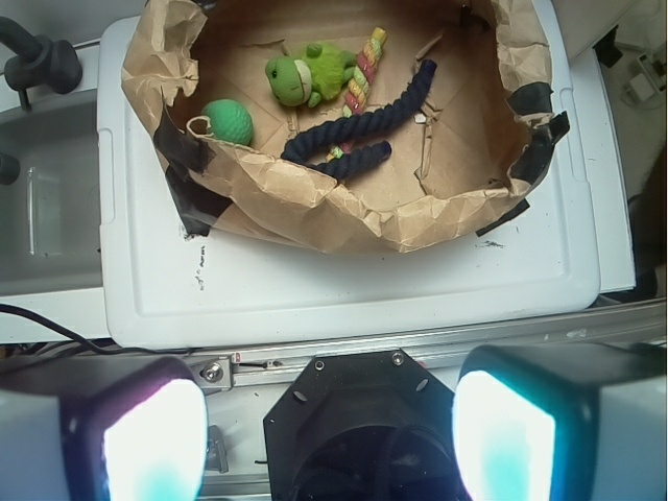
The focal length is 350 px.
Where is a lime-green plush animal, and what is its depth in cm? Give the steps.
Location: (311, 77)
Opposite edges: (305, 50), (324, 101)
Apparent span = √((324 − 305)² + (101 − 50)²) = 54 px
Real span ≈ 3.9 cm
Depth = focal length × real span ÷ apparent span = 350 × 3.9 ÷ 54 = 25.3 cm
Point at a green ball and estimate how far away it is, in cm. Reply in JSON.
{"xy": [231, 119], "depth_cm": 25.7}
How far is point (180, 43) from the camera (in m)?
0.197
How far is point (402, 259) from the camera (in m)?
0.275
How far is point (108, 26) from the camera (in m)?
0.291
